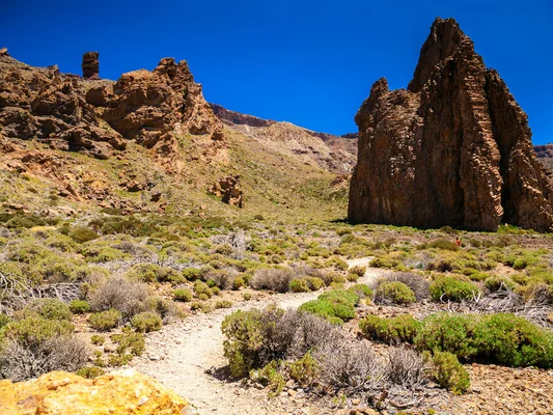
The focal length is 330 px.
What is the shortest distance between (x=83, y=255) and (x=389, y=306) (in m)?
11.1

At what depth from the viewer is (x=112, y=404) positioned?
2.84 meters

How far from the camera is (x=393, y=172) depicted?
3457cm

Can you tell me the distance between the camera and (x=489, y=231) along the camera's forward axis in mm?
27451

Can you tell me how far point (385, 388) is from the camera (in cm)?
418

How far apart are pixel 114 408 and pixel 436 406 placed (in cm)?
356

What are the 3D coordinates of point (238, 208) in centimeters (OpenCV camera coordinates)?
(-562, 8, 4776)

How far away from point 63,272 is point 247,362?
6489 millimetres

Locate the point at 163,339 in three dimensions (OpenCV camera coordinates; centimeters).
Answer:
(-228, 267, 659)

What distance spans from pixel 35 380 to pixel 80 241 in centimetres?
1496

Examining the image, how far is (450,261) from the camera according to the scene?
45.1 feet

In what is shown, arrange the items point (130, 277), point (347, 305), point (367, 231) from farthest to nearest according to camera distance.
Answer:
point (367, 231) → point (130, 277) → point (347, 305)

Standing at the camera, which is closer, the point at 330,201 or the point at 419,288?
the point at 419,288

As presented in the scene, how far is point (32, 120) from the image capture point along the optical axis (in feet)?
115

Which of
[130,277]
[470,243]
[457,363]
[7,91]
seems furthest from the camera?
[7,91]

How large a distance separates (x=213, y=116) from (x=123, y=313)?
204ft

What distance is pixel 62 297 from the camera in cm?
790

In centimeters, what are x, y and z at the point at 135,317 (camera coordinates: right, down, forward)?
(-301, 236, 696)

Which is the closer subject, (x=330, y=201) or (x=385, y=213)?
(x=385, y=213)

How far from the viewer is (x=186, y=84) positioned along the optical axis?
59.8 metres

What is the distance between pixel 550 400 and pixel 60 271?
1049 centimetres

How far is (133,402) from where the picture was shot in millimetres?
2926

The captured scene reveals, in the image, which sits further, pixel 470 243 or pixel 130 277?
pixel 470 243
